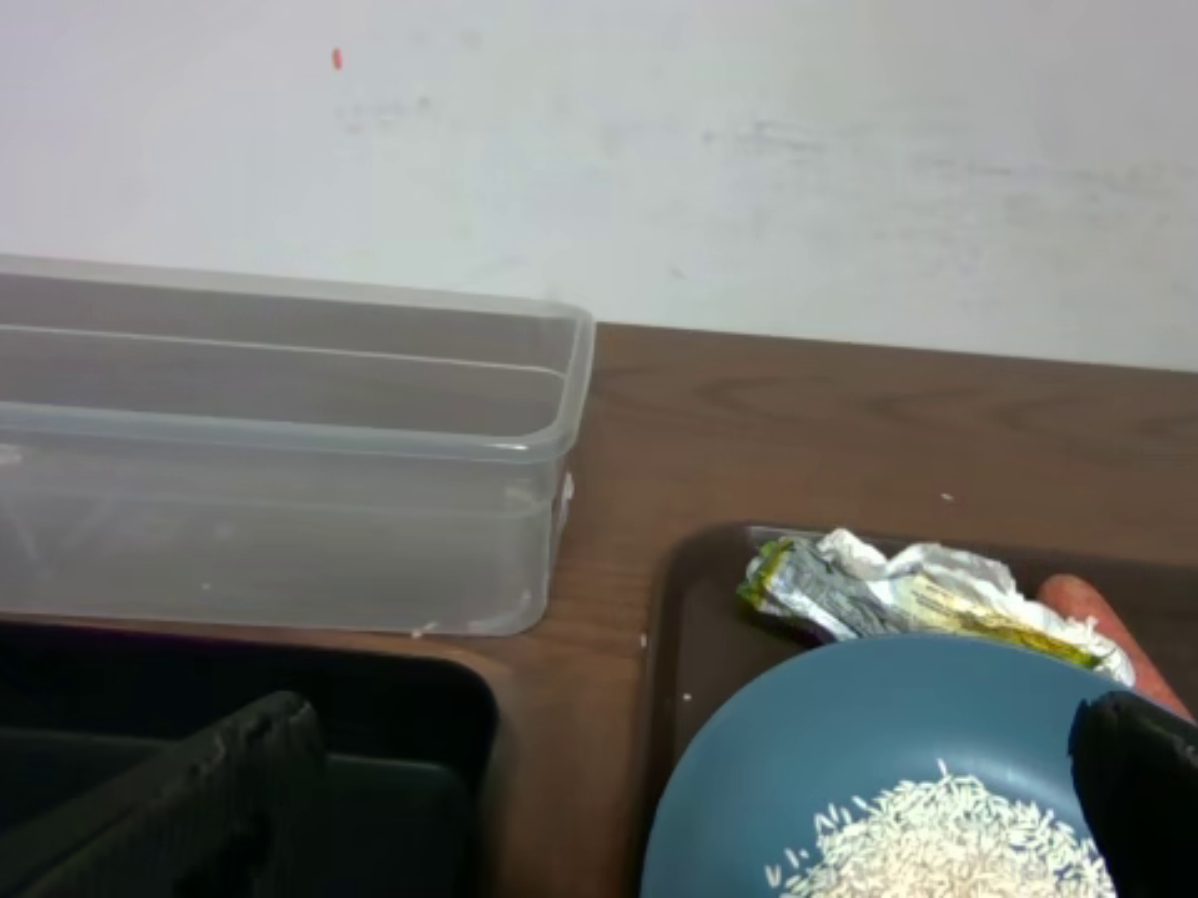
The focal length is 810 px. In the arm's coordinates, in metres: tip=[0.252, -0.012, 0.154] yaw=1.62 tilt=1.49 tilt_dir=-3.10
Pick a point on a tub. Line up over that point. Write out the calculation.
Tub: pixel (243, 475)
Spot straight below the gripper: below the picture
Offset right in the picture ≈ -0.147 m
Offset up in the picture ≈ 0.171 m
Picture right, in the arm's axes = (cos(yaw), sin(yaw)) = (cos(1.62), sin(1.62)) = (-0.049, 0.999)
Picture up, in the arm's axes = (-sin(yaw), cos(yaw)) = (-0.999, -0.049)
Move = offset right × picture right + offset up × picture up = -0.147 × (-0.049, 0.999) + 0.171 × (-0.999, -0.049) = (-0.164, -0.155) m
New position = tip + move = (0.252, -0.012) + (-0.164, -0.155) = (0.088, -0.167) m
Length of the move = √((-0.164)² + (-0.155)²) = 0.226 m
Lined up before the move (within 0.02 m)? 0.226 ≥ 0.02, so no
